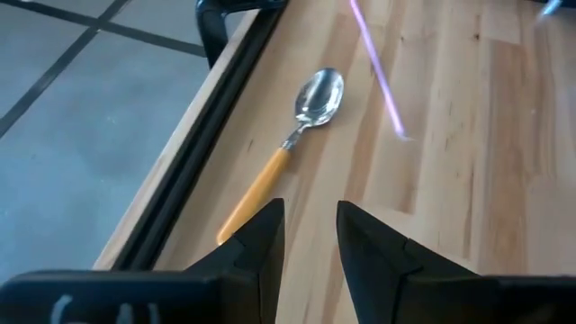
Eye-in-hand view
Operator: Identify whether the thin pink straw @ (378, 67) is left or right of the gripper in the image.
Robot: Right
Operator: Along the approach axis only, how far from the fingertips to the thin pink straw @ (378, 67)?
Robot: 0.228 meters
